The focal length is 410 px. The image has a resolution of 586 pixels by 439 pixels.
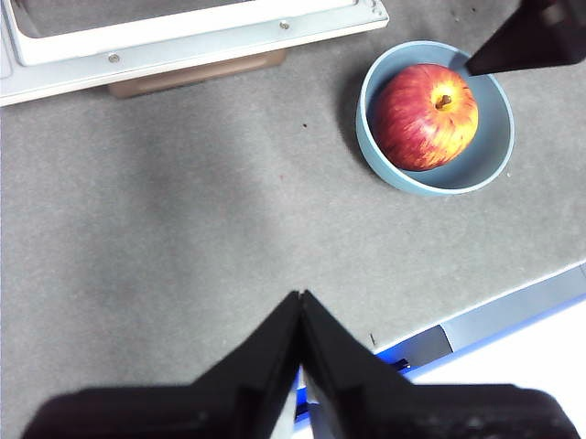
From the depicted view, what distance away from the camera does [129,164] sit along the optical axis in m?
0.305

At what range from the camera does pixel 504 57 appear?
292 millimetres

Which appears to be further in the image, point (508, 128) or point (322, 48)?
point (322, 48)

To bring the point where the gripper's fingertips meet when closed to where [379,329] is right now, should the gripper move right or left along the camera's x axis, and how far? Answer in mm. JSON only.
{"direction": "right", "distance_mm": 59}

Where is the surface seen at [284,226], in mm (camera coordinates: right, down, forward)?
(-12, 5, 317)

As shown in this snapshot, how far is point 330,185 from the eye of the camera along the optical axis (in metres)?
0.333

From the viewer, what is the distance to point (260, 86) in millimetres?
342

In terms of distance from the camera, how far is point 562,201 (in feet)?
1.225

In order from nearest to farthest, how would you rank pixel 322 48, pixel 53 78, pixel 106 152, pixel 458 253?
1. pixel 53 78
2. pixel 106 152
3. pixel 458 253
4. pixel 322 48

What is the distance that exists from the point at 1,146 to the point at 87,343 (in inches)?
5.91

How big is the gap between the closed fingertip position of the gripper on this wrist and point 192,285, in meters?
0.187

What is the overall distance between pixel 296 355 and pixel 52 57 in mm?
262

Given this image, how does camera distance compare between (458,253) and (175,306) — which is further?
(458,253)

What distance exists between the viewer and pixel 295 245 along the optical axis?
0.315 metres

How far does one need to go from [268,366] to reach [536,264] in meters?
0.337

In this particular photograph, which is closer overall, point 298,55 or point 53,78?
point 53,78

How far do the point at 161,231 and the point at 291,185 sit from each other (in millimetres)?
103

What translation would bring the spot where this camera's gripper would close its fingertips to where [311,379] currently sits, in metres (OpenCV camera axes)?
(0.002, 0.009, -0.023)

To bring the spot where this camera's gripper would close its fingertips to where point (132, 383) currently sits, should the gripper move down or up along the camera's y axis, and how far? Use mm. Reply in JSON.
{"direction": "down", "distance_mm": 77}

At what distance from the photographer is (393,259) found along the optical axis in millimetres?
328

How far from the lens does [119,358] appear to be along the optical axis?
273mm

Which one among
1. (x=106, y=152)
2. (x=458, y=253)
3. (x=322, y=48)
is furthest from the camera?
(x=322, y=48)

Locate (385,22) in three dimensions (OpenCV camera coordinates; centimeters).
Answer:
(6.6, -15.4, 32.5)

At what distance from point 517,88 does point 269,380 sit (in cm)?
41.0

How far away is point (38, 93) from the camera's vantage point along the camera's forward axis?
0.859ft

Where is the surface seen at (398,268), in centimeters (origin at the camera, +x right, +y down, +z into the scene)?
(7.8, 3.8, 32.7)

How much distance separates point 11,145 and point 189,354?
192 mm
